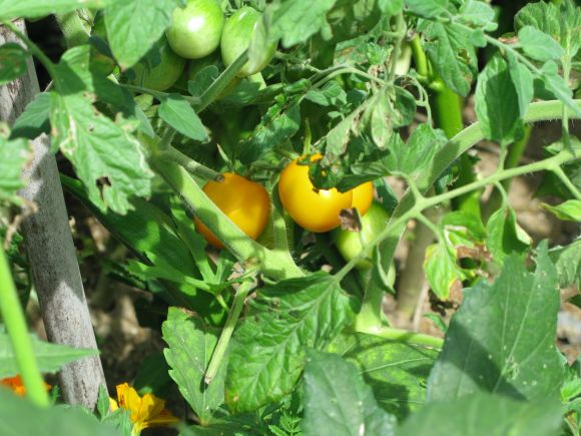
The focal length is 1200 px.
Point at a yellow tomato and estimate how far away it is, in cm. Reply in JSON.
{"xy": [311, 199], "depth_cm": 72.4}
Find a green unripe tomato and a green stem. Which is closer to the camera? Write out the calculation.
Green unripe tomato: pixel (366, 235), depth ≈ 77.4 cm
Green stem: pixel (441, 166), depth ≈ 69.3 cm
Compare the depths: 69.3 < 77.4
Answer: green stem
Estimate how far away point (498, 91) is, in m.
0.600
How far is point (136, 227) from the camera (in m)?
0.773
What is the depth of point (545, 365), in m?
0.558
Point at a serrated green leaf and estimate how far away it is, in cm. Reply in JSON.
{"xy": [504, 337], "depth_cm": 55.5}
